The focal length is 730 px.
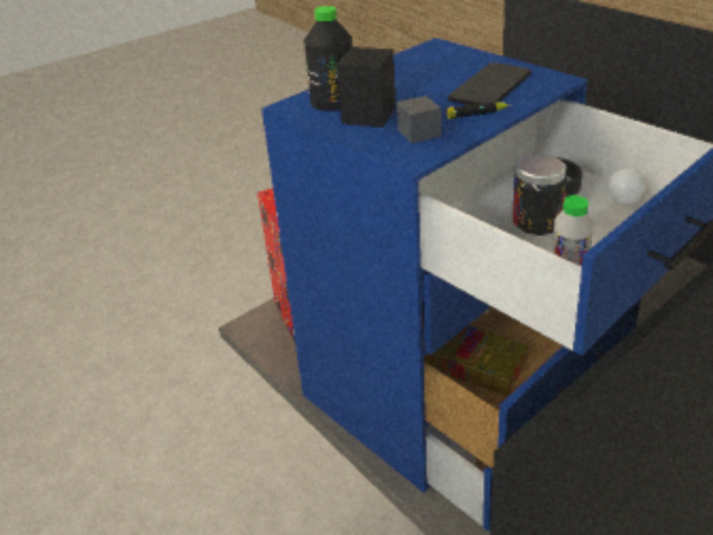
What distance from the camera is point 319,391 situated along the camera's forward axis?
1.369 m

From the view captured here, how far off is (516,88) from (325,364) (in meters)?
0.572

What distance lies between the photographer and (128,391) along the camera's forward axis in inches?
102.49

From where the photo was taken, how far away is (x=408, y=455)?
1223mm

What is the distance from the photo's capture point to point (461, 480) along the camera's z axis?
1.162 meters

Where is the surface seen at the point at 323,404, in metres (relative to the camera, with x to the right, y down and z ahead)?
(-0.059, 0.246, 1.380)

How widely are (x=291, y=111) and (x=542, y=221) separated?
394mm

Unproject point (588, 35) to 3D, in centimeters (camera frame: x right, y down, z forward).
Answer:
(53.4, -53.2, 160.2)

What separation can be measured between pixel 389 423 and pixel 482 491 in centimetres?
18.2

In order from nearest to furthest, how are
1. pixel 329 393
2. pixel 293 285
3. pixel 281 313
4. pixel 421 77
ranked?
1. pixel 421 77
2. pixel 293 285
3. pixel 329 393
4. pixel 281 313

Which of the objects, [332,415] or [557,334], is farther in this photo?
[332,415]

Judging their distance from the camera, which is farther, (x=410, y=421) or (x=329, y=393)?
(x=329, y=393)

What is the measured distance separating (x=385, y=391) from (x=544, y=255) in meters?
0.464

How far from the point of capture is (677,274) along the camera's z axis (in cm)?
162.7

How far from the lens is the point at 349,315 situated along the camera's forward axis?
1.159 m

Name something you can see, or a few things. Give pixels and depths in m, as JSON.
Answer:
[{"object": "box", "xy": [480, 359], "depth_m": 1.196}, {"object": "bottle", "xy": [574, 230], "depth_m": 0.896}, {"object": "block", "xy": [419, 119], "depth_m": 0.936}]

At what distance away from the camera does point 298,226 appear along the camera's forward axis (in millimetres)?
1150

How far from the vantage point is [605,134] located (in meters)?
1.083
